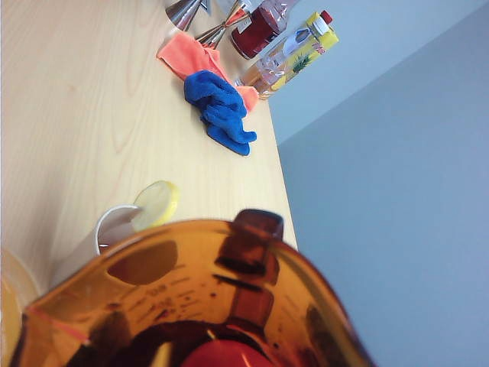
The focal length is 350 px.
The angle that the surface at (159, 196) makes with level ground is 75°.
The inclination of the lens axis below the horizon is 29°.
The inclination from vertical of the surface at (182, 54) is 77°.
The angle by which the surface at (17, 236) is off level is 0°.
